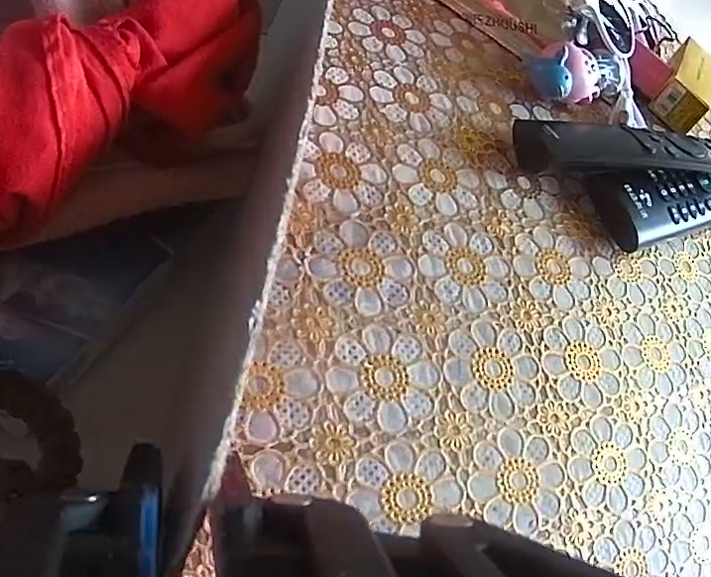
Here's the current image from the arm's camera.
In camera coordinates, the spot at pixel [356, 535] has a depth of 8.9cm.
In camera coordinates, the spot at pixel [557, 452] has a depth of 28.8cm.
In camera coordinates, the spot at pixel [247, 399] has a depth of 25.0cm.
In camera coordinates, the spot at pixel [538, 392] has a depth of 29.8cm.
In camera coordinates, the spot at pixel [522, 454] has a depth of 28.2cm.
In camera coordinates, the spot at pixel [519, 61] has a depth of 40.0cm.
